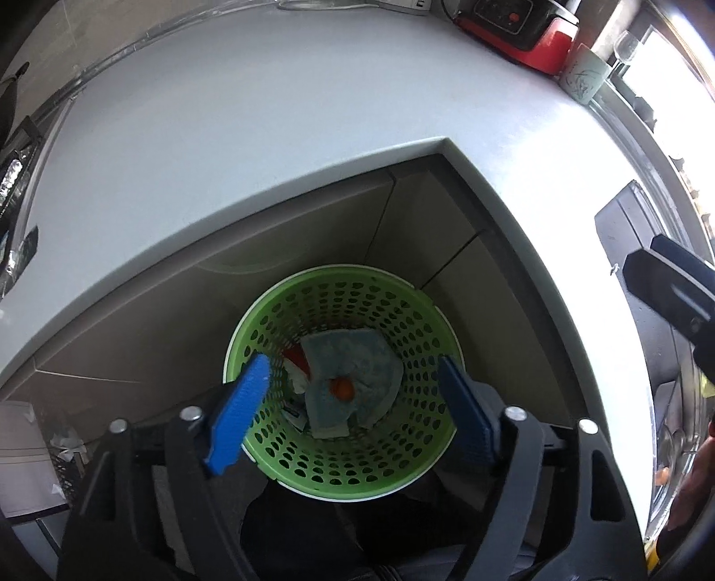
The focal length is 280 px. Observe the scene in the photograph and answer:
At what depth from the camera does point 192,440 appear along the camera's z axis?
0.190 ft

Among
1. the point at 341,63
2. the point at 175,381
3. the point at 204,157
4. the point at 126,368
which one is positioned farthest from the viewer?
the point at 175,381

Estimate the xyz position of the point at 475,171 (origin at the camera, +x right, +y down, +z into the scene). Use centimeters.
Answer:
(9.5, -9.2, 18.2)

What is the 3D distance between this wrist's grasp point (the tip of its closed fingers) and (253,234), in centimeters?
13.3

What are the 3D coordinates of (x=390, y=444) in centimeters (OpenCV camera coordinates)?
(5.5, 21.9, 34.7)

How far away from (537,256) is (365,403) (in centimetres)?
37.4

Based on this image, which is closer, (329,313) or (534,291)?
(534,291)

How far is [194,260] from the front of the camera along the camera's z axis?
190mm

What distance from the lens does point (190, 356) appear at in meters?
0.348

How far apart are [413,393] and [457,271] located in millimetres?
220

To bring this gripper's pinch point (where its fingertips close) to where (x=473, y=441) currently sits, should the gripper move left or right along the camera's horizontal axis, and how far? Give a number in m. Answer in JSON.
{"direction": "right", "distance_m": 0.039}

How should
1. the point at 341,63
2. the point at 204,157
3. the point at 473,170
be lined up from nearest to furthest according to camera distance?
the point at 204,157, the point at 473,170, the point at 341,63

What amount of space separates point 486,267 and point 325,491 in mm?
280

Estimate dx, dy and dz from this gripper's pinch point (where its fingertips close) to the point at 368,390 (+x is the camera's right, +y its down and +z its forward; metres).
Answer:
(0.027, 0.134, 0.316)

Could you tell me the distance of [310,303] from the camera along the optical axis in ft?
1.211

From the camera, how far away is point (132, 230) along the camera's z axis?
5.36 inches

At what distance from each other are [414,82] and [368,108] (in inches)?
3.39

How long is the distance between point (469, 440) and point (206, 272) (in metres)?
0.221

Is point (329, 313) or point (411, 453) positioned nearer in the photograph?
point (411, 453)

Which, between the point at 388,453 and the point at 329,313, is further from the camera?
the point at 329,313

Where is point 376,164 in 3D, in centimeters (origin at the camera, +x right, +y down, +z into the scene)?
(1.7, -9.1, 18.4)

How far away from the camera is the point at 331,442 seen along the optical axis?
404mm

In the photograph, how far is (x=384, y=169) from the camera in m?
0.229

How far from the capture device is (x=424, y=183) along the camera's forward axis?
253mm

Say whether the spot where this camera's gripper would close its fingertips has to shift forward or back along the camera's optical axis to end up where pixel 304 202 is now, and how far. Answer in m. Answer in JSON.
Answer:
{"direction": "forward", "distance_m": 0.077}

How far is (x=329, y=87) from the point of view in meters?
0.198

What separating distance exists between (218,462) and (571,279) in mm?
237
